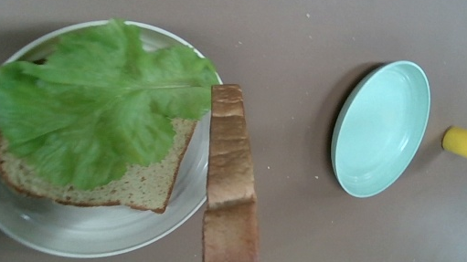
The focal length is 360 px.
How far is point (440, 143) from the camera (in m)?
0.680
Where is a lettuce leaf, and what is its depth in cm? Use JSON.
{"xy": [83, 114], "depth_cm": 25.3}
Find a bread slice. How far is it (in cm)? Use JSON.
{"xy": [229, 225], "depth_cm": 12.4}
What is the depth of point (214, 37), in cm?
33.1
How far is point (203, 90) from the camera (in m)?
0.291
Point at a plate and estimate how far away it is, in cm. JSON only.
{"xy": [382, 122], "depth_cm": 53.2}
